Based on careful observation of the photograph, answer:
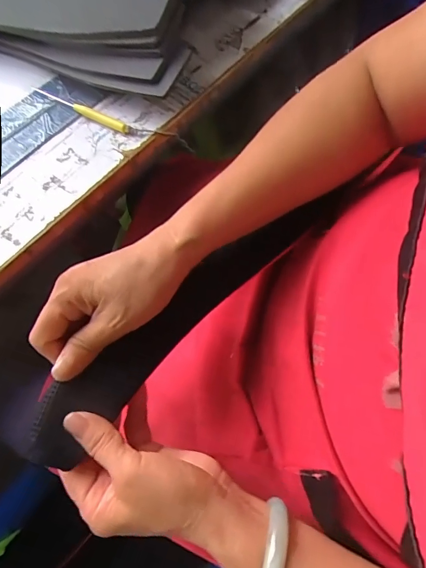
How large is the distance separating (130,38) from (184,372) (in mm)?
355

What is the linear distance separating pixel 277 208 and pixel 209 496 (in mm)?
222

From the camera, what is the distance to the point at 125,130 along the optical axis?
1.453 ft

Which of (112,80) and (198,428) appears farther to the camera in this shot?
(112,80)

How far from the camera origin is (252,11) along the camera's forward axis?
53.1 cm

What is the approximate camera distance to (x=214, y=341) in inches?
13.80

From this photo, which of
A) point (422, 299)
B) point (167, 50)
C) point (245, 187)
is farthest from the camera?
point (167, 50)

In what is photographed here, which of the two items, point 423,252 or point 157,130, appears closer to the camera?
point 423,252

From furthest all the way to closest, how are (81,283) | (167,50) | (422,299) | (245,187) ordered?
(167,50), (245,187), (81,283), (422,299)

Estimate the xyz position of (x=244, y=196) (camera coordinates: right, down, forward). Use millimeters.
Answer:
(24, -67, 290)

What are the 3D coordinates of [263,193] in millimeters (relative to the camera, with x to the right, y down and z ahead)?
(39, -71, 299)

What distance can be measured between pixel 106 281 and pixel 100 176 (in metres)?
0.209

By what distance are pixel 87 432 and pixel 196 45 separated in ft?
1.580

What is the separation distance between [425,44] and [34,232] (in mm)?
374

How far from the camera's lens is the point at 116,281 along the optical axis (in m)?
0.262

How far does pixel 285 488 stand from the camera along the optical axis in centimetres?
29.8

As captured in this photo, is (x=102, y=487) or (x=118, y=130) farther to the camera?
(x=118, y=130)

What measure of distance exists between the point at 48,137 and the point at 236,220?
0.940 ft

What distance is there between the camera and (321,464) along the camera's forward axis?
276 mm

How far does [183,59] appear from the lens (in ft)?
1.402

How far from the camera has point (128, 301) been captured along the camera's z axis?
26.3 cm

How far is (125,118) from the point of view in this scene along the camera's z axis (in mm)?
457

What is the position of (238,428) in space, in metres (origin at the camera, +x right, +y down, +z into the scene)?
(0.022, 0.126, 0.332)
